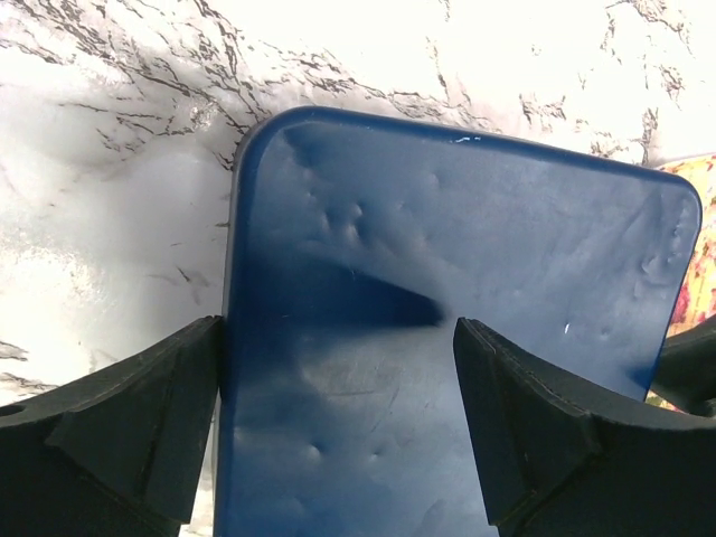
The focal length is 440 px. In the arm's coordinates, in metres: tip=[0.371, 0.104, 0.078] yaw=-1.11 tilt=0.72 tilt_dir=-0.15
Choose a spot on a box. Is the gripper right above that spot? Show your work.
Box: pixel (448, 224)
Spot straight below the gripper: (341, 329)
Offset right in the picture ≈ 0.034 m
Offset up in the picture ≈ 0.035 m
Picture right, in the arm's axes = (cos(yaw), sin(yaw)) = (cos(-1.11), sin(-1.11)) = (0.445, -0.896)
Picture up, in the arm's axes = (-sin(yaw), cos(yaw)) = (0.896, 0.445)
Move = offset right · picture right + offset up · picture up = 0.034 · (0.445, -0.896) + 0.035 · (0.896, 0.445) = (0.046, -0.015) m
Target = tip + move = (0.371, 0.104) + (0.046, -0.015) = (0.417, 0.089) m
Length of the move = √(0.046² + (-0.015)²) = 0.048 m
Lined up (within 0.02 m)? 0.048 ≥ 0.02, so no
